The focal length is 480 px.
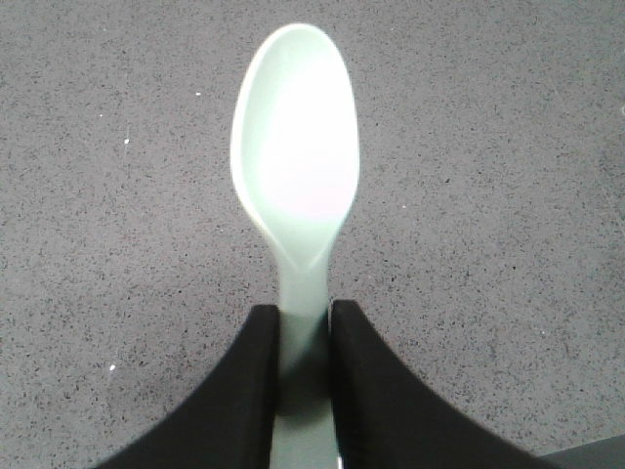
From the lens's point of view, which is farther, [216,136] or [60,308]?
[216,136]

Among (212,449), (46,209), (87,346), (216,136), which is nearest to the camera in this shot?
(212,449)

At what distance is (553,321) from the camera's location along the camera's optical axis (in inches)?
16.68

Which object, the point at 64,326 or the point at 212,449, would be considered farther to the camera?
the point at 64,326

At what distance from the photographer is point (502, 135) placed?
1.630ft

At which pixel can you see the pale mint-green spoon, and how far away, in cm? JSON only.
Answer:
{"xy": [296, 161], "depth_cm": 11.9}

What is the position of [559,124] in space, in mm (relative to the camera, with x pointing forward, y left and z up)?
(507, -267, 93)

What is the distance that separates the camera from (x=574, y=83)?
53.1cm

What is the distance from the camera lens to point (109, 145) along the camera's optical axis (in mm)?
454

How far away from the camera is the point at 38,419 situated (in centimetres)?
36.1

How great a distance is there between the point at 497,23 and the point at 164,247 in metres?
0.444

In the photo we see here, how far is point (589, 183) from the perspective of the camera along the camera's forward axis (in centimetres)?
48.2

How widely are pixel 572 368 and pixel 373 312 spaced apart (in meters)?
0.171

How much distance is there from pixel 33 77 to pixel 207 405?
49.8cm

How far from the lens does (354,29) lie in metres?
0.537

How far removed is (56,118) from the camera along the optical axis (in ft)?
1.511

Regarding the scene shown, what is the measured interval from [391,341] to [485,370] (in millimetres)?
81

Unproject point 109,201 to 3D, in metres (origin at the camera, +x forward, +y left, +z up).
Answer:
(0.433, 0.171, 0.011)
